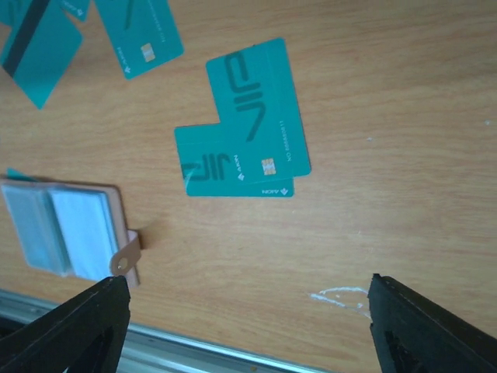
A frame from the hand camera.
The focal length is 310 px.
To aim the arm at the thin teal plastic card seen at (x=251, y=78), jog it 0.1cm right and 4.9cm up.
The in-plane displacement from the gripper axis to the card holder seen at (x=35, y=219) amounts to 21.0cm left and 8.9cm down.
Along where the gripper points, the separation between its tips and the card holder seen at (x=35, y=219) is 18.0cm.
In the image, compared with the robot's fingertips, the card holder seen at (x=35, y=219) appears higher.
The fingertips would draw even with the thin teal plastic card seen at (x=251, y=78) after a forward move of 13.0cm.
